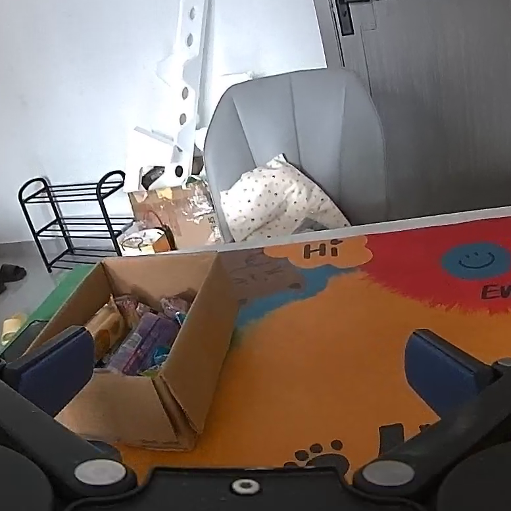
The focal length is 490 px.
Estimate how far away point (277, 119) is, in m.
1.27
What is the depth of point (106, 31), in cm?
214.7
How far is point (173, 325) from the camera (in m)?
0.51
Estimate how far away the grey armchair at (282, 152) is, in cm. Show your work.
Physical span ≈ 45.0 cm
Edges: (204, 162), (383, 141)
Apparent span = √((383 - 204)² + (162 - 141)²) = 180 px
Distance from the camera = focal length · physical span / apparent span = 490 · 45.0 / 180 = 122.5 cm
